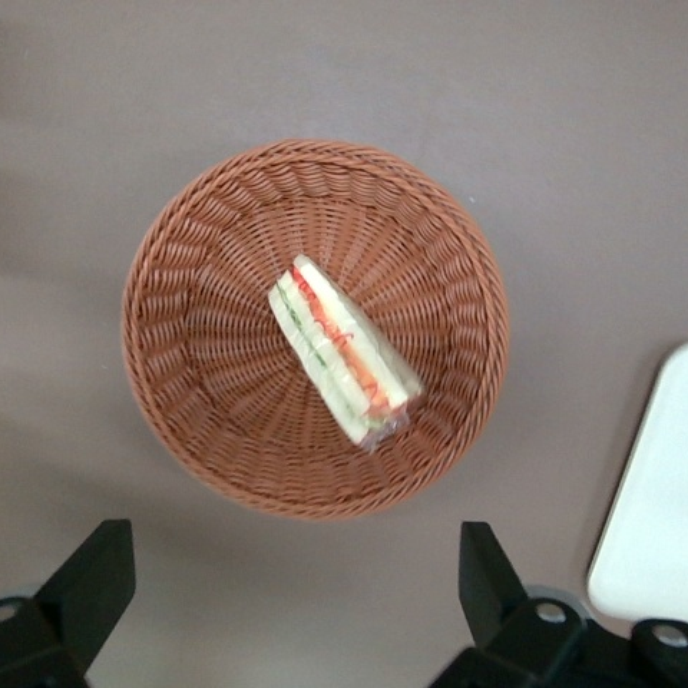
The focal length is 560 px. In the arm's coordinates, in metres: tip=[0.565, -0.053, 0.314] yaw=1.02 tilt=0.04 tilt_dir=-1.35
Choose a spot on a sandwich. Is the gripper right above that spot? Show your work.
Sandwich: at (341, 350)
Where the gripper would land: (331, 367)
Offset right in the picture ≈ 0.007 m
Offset up in the picture ≈ 0.011 m
Picture right, in the arm's axes = (cos(yaw), sin(yaw)) = (cos(1.02), sin(1.02)) = (0.523, 0.852)
Picture up, in the arm's axes = (-sin(yaw), cos(yaw)) = (-0.852, 0.523)
Move = offset right × picture right + offset up × picture up = 0.007 × (0.523, 0.852) + 0.011 × (-0.852, 0.523) = (-0.006, 0.012) m
Goal = tip + move = (0.565, -0.053) + (-0.006, 0.012) = (0.559, -0.041) m
Length of the move = √((-0.006)² + 0.012²) = 0.013 m
Lined up (within 0.02 m)? 0.013 < 0.02, so yes
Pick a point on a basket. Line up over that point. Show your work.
Basket: at (197, 432)
Where the gripper would land: (331, 367)
Offset right in the picture ≈ -0.116 m
Offset up in the picture ≈ -0.070 m
Picture right, in the arm's axes = (cos(yaw), sin(yaw)) = (cos(1.02), sin(1.02)) = (0.523, 0.852)
Picture up, in the arm's axes = (-sin(yaw), cos(yaw)) = (-0.852, 0.523)
Move = offset right × picture right + offset up × picture up = -0.116 × (0.523, 0.852) + (-0.070) × (-0.852, 0.523) = (-0.001, -0.135) m
Goal = tip + move = (0.565, -0.053) + (-0.001, -0.135) = (0.564, -0.188) m
Length of the move = √((-0.001)² + (-0.135)²) = 0.135 m
Lined up already (within 0.02 m)? 0.135 ≥ 0.02, so no
